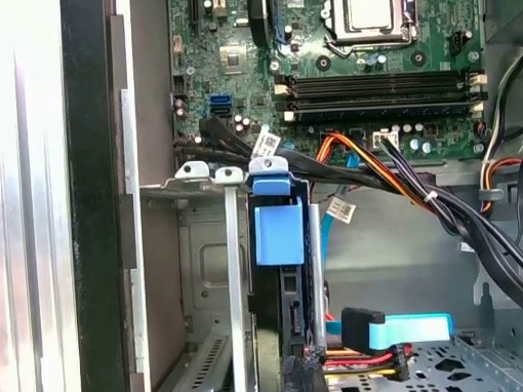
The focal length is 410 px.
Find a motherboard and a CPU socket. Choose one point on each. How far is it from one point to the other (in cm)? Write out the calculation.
Motherboard: pixel (300, 51), depth ~ 31.9 cm
CPU socket: pixel (366, 15), depth ~ 31.5 cm
Difference across the image ~ 5.8 cm
Depth difference = 31.9 - 31.5 = 0.4 cm
Total distance = sqrt(difference across the image**2 + depth difference**2) = sqrt(5.8**2 + 0.4**2) = 5.8 cm
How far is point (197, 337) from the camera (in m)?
0.335
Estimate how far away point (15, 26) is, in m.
0.340
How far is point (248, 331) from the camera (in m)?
0.188
